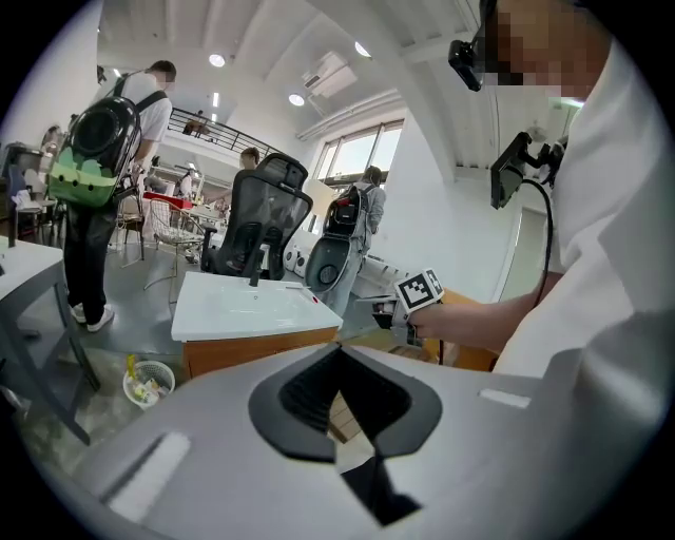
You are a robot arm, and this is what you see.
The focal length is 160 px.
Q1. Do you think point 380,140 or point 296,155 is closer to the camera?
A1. Point 380,140

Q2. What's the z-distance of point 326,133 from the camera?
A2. Approximately 4.71 metres

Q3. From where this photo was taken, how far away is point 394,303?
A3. Approximately 0.32 metres

